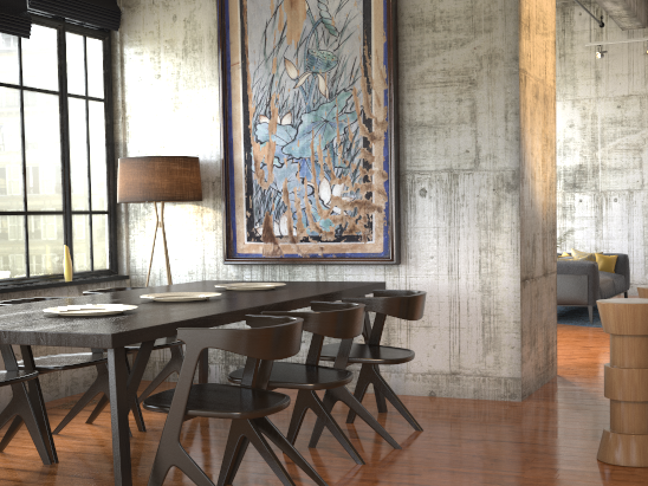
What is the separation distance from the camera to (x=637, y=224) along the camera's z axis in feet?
61.9

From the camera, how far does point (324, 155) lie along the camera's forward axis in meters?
8.99

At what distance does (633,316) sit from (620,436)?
729 millimetres

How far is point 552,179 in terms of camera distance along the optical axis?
379 inches

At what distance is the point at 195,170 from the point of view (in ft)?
29.8

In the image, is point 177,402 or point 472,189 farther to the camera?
point 472,189

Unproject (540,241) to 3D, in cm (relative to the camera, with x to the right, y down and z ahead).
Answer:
(186, -1, 915)

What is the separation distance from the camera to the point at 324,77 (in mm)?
8961

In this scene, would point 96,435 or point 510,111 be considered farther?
point 510,111

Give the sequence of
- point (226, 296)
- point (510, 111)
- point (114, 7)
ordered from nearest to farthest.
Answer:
point (226, 296) → point (510, 111) → point (114, 7)

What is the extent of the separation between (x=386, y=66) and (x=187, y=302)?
10.5ft

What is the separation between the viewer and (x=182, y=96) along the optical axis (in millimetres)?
9579

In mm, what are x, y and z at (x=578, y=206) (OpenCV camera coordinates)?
(4590, -654, 19246)

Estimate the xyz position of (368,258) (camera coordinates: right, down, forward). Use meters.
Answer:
(0.37, 0.13, 8.82)

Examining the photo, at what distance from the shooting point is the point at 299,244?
9.10 meters

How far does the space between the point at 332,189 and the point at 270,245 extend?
2.50ft

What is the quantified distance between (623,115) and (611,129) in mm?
311

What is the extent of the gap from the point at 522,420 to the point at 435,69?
115 inches

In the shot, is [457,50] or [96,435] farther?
[457,50]

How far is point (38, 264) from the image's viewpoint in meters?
8.79

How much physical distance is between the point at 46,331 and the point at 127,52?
5424 mm

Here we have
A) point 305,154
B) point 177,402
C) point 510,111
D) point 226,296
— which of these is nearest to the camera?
point 177,402

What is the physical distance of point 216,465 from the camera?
20.9ft
